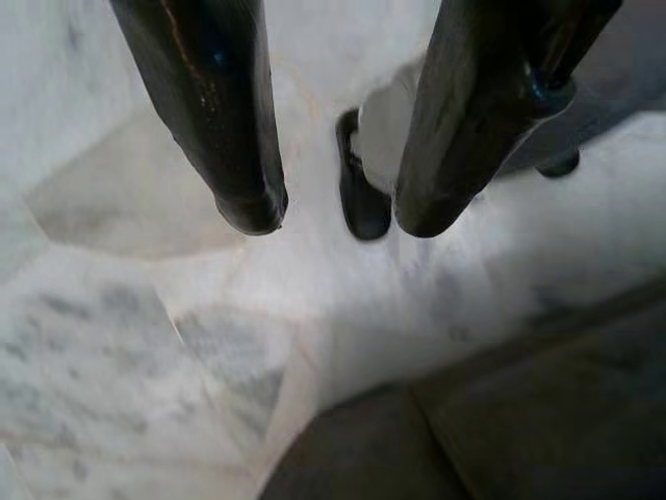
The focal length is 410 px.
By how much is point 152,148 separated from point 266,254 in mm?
236

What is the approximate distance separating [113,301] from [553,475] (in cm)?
61.0

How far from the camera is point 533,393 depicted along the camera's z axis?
0.297 meters

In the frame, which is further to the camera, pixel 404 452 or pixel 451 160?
pixel 404 452

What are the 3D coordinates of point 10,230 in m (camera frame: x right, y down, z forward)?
(-0.500, -0.023, 0.621)

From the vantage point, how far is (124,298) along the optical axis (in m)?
0.625

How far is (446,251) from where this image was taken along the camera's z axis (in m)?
0.625

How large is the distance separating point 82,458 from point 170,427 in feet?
0.480

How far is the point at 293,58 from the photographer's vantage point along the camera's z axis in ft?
2.022

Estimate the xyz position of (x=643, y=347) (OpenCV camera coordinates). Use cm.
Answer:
(22.2, 7.4, 29.8)

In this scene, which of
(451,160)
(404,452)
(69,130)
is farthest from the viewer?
(69,130)

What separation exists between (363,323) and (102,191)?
0.444 meters

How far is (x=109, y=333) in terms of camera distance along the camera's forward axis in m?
0.627

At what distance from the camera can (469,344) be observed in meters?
0.627

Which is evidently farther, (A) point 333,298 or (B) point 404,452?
(A) point 333,298

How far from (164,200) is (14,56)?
0.314 m

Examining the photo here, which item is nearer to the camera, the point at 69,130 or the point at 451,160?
the point at 451,160

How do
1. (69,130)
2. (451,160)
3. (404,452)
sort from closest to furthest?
(451,160) → (404,452) → (69,130)

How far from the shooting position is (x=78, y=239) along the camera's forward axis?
0.622m

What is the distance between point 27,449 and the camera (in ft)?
2.073

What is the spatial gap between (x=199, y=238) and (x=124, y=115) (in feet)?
0.713

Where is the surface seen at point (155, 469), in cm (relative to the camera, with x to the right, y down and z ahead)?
(-28.3, 34.5, 63.1)

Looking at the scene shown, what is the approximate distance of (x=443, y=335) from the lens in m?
0.626
